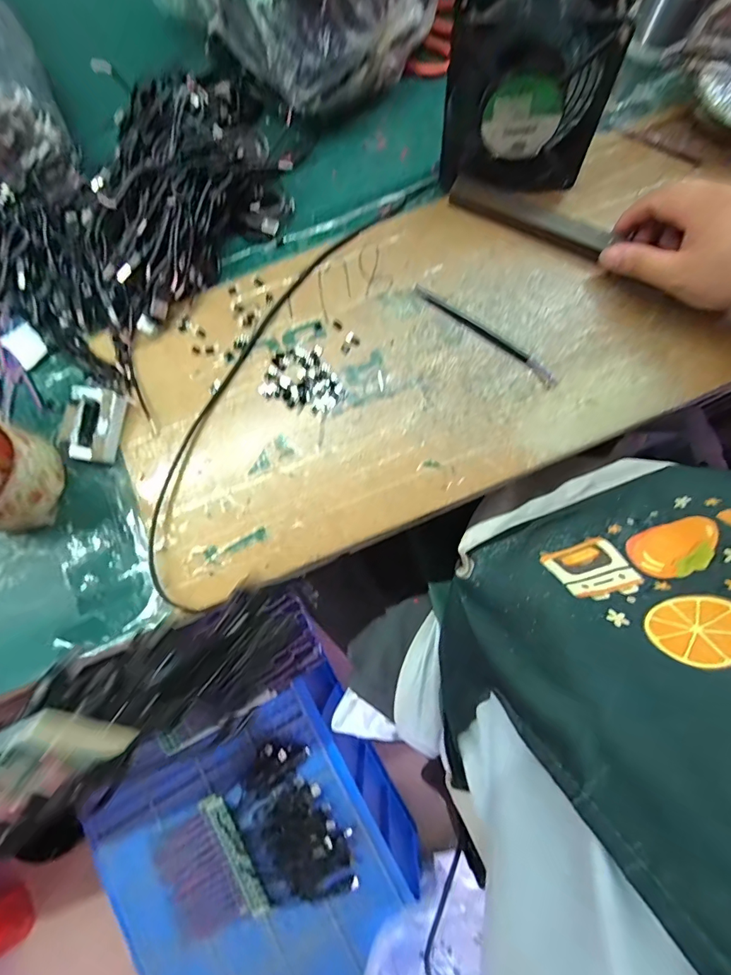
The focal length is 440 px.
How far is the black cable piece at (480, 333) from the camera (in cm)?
37.5
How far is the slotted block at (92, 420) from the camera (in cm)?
36.1
